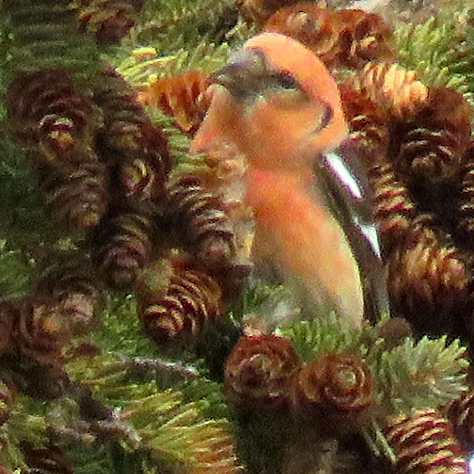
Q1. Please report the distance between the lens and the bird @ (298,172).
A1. The bird @ (298,172) lies at roughly 48.6 centimetres from the camera.

